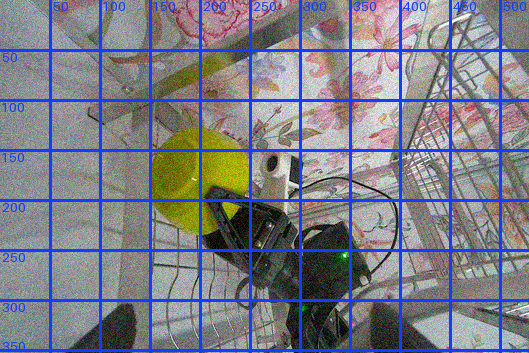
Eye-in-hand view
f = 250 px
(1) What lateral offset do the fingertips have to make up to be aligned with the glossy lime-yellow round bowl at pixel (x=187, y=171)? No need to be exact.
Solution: 58 mm to the left or so.
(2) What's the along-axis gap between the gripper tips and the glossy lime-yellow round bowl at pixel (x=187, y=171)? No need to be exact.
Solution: 145 mm more.
